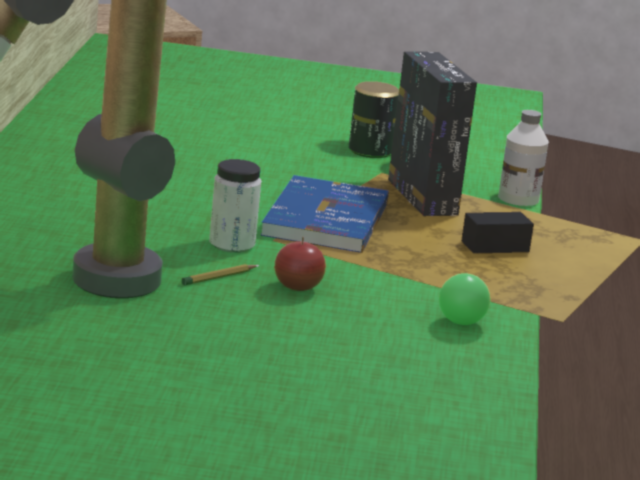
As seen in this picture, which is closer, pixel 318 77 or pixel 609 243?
pixel 609 243

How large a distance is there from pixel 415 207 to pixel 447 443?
0.76m

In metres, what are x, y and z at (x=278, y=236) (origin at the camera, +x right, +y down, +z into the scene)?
(-0.059, -0.005, 2.577)

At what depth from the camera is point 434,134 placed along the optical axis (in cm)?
267.4

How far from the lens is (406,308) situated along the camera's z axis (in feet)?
7.85

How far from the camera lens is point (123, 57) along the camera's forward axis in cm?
223.5

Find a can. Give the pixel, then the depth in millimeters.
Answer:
(373,119), 2925 millimeters

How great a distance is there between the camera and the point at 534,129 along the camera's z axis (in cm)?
278.5

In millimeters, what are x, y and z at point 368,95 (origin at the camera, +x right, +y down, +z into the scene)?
(78, -232, 2914)

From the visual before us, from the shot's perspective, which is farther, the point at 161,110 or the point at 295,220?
the point at 161,110

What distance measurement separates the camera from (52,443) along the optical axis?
195.2cm

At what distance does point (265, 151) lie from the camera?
2929mm

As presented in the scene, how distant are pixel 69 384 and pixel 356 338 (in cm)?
39.2

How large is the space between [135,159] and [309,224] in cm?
39.3

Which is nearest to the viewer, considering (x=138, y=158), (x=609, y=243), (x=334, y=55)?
(x=138, y=158)

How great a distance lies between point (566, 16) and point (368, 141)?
3077 millimetres

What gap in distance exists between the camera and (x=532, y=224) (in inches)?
102.76

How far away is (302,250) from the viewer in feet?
7.81
